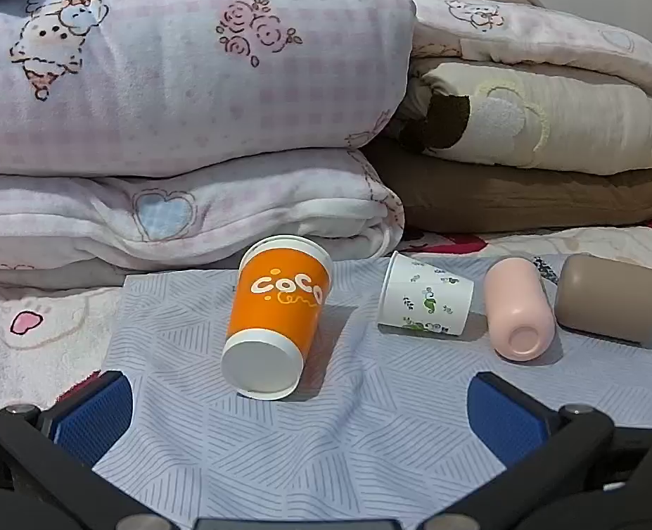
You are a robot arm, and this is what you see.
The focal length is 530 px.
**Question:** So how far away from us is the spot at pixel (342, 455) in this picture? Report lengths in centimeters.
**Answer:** 33.4

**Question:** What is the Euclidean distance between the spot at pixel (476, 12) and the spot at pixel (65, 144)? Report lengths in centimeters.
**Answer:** 58.3

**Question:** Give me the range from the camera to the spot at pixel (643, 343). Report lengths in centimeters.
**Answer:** 46.9

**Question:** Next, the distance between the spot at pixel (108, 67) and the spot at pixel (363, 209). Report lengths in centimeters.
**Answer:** 31.3

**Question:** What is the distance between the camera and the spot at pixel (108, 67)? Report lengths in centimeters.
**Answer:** 45.9

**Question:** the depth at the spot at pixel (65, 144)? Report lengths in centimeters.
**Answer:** 47.4

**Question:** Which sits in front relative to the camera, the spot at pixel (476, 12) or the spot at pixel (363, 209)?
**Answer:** spot at pixel (363, 209)

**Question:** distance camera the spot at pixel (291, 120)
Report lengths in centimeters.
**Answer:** 53.7

